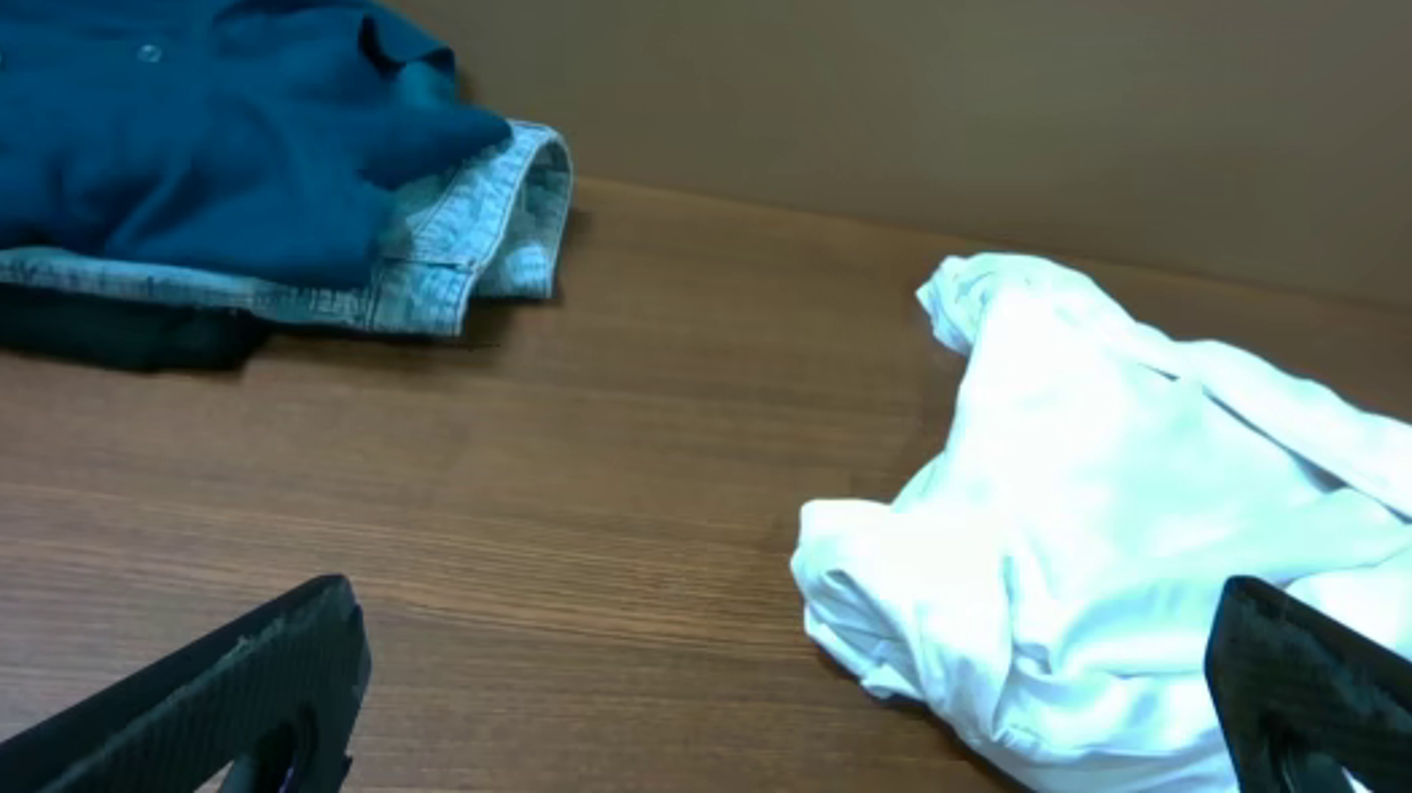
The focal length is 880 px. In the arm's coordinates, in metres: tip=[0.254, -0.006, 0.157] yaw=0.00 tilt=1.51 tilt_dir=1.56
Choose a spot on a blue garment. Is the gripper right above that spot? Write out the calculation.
Blue garment: at (176, 130)
Where the gripper would land: below the picture
Offset right in the picture ≈ -0.262 m
Offset up in the picture ≈ 0.304 m
Picture right, in the arm's axes = (cos(yaw), sin(yaw)) = (cos(0.00), sin(0.00)) = (1.000, 0.000)
Picture up, in the arm's axes = (-sin(yaw), cos(yaw)) = (0.000, 1.000)
Move = offset right × picture right + offset up × picture up = -0.262 × (1.000, 0.000) + 0.304 × (0.000, 1.000) = (-0.262, 0.304) m
Goal = tip + move = (0.254, -0.006) + (-0.262, 0.304) = (-0.008, 0.298) m
Length of the move = √((-0.262)² + 0.304²) = 0.401 m
Lined up (within 0.02 m)? 0.401 ≥ 0.02, so no
